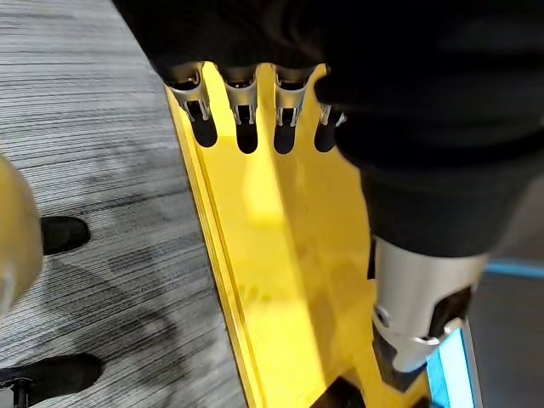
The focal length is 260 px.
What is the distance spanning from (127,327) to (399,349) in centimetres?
57.3

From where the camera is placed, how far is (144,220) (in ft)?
1.769

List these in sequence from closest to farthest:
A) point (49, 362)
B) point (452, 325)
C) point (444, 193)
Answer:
point (444, 193), point (452, 325), point (49, 362)

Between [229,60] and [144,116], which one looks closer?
[229,60]

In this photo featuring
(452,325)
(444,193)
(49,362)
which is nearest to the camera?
(444,193)

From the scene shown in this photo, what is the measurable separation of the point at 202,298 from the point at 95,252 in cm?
23.6

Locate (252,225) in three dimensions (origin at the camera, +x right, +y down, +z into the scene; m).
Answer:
(-0.049, 0.028, 0.432)

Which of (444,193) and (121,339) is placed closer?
(444,193)

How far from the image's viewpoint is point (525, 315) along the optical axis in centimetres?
65.7

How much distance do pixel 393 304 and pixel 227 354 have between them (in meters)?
0.627

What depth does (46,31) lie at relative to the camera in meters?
0.483

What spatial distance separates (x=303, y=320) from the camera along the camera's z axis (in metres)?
0.464

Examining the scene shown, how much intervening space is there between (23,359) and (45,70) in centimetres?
52.2

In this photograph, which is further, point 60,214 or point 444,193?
point 60,214

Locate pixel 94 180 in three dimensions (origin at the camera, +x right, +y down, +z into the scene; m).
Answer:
(-0.369, -0.055, 0.503)

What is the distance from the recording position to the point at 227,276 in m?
0.411

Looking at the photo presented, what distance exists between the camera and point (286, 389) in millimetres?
437

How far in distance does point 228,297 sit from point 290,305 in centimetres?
11.3

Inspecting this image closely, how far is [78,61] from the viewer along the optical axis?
0.504 meters

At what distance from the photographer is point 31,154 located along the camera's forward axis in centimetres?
45.4

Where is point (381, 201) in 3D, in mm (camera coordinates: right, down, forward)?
(25, -2, 65)

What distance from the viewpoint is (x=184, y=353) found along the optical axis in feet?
1.817
